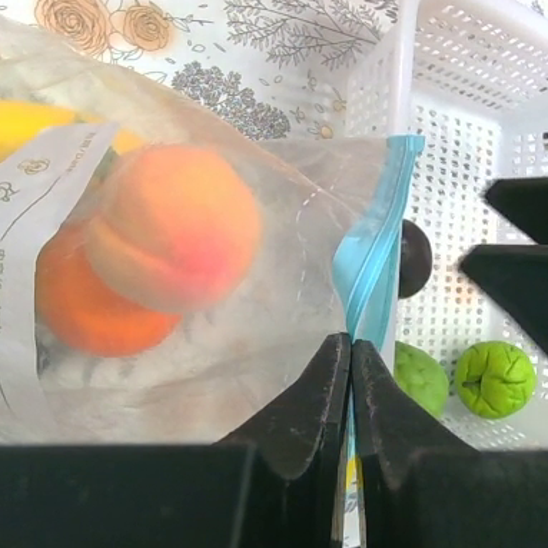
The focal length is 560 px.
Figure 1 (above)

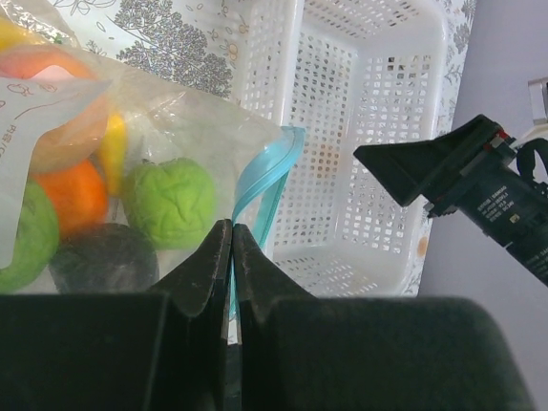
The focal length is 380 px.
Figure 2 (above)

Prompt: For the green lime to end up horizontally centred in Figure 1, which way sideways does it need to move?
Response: Left

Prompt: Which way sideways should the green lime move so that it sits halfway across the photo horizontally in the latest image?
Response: Right

